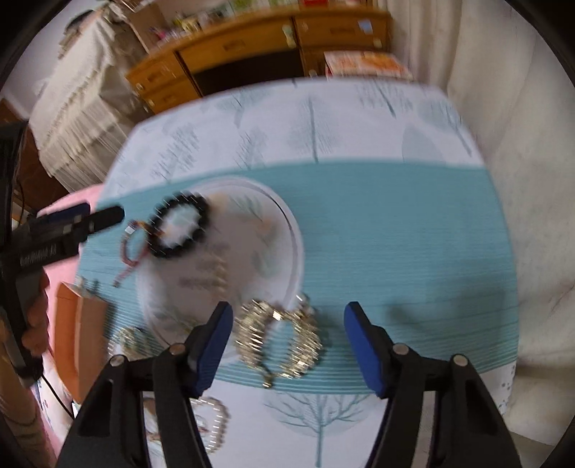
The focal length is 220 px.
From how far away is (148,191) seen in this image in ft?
0.900

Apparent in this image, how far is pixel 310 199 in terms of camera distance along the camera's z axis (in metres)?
0.214

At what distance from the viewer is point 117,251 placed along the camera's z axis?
0.251 meters

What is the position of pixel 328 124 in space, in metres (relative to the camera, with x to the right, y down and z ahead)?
(0.051, -0.158, 0.246)

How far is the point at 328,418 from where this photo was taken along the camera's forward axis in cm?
14.3

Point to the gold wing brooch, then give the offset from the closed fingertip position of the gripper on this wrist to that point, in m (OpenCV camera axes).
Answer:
[279,336], offset (-0.009, 0.038, 0.047)

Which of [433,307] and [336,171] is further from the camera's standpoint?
[336,171]

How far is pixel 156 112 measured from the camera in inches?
34.27

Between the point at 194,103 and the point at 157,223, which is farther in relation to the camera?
the point at 194,103

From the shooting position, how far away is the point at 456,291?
0.154 meters

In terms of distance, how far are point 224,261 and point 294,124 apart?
0.641 feet

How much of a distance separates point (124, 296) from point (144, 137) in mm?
330

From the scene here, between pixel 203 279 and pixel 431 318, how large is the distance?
0.712ft

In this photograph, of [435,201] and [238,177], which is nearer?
[435,201]

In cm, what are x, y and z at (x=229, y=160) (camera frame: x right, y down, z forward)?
(-7.5, -11.1, 25.6)

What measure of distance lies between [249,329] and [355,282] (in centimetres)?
10.0

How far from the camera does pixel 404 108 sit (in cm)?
23.7

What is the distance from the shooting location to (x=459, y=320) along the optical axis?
14.5cm
